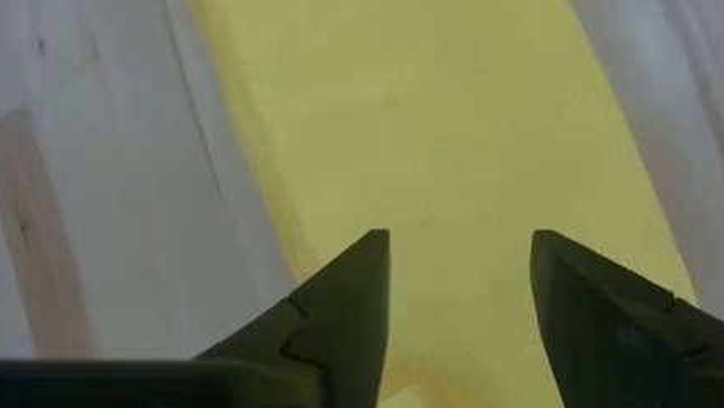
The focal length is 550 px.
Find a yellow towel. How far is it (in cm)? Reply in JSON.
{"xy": [428, 118], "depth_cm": 21.9}
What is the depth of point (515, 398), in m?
0.208
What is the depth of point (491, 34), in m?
0.214
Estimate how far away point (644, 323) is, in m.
0.066
